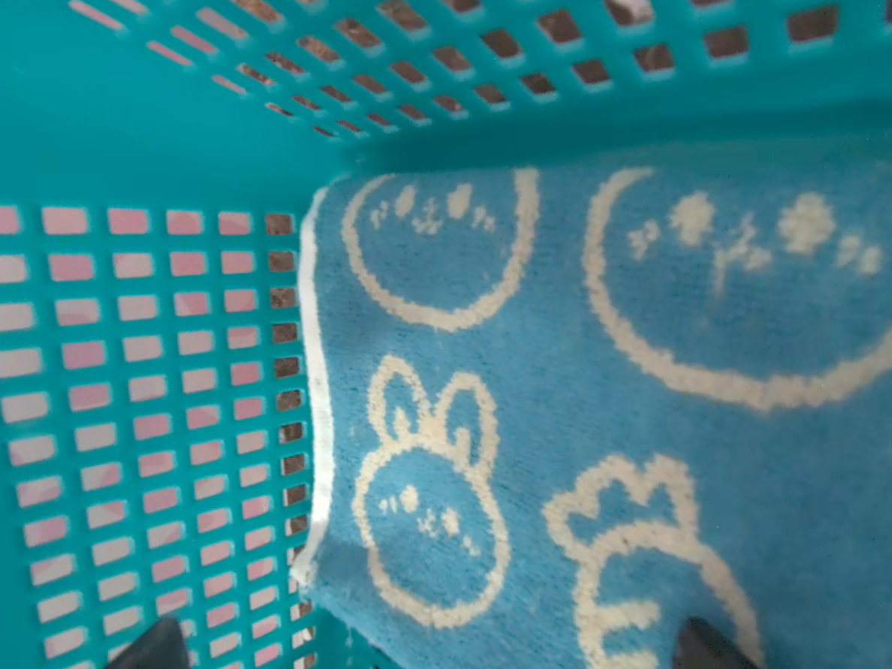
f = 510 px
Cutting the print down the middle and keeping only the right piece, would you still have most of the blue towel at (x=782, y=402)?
yes
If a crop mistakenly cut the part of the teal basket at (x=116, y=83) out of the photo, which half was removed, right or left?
left
